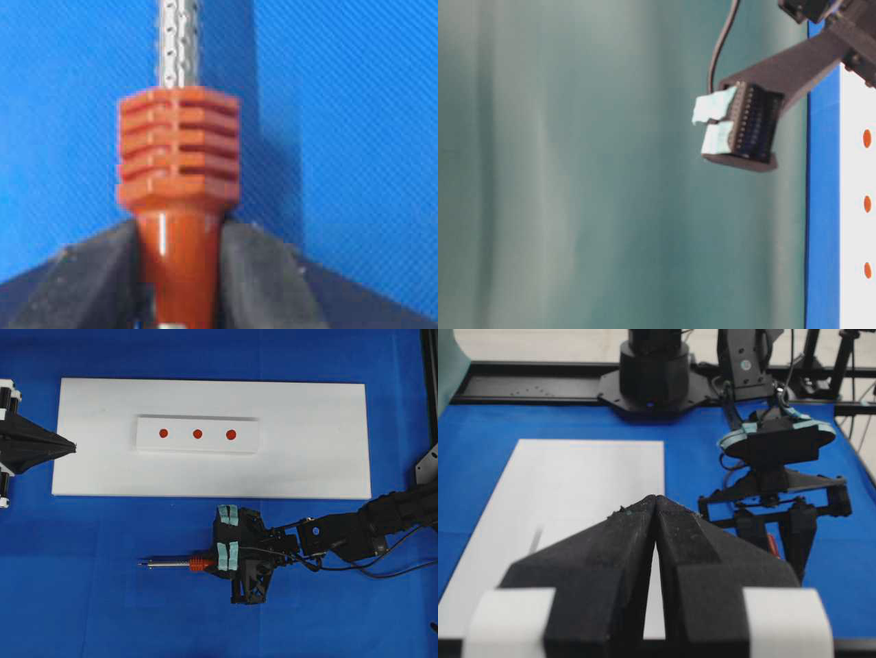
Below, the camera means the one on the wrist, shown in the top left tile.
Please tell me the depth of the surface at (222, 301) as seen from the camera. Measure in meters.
0.147

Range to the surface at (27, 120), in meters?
0.159

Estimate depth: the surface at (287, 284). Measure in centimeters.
10.7

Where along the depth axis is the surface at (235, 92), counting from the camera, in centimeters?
15.2

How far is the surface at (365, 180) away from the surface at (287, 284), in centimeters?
4.2

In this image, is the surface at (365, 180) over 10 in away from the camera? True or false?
false

